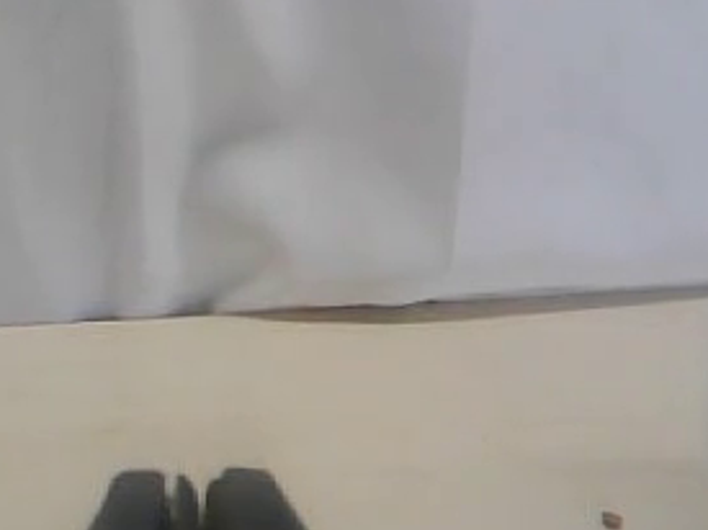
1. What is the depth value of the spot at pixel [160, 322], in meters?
0.719 m.
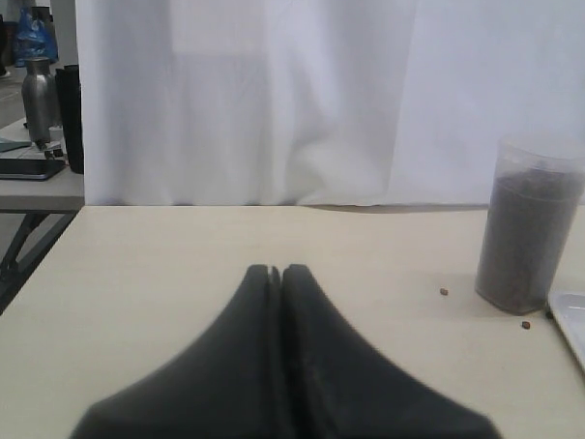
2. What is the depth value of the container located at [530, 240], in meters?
0.474 m.
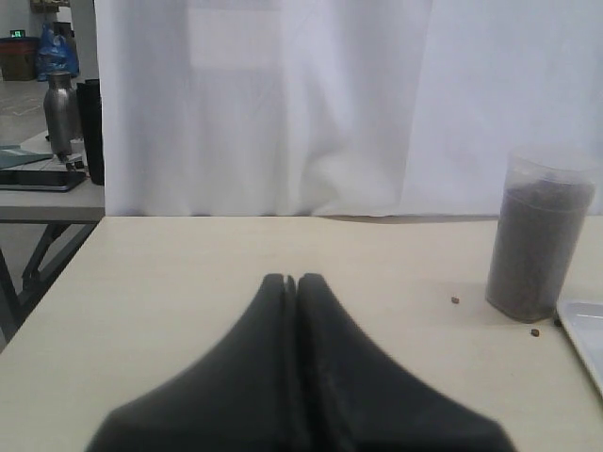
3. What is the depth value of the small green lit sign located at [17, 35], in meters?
3.669 m.
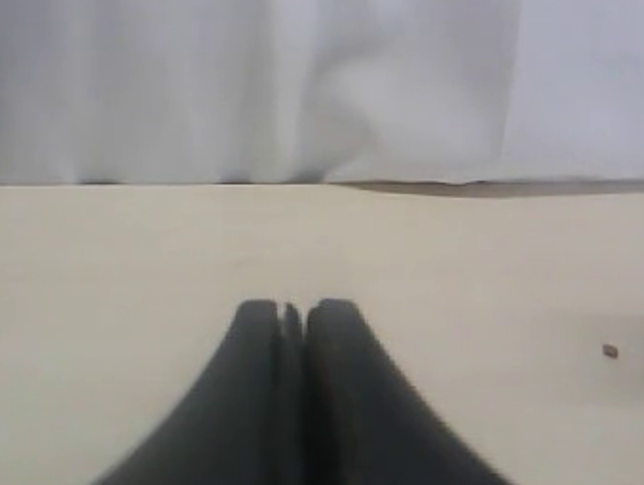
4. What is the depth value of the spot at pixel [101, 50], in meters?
0.695 m.
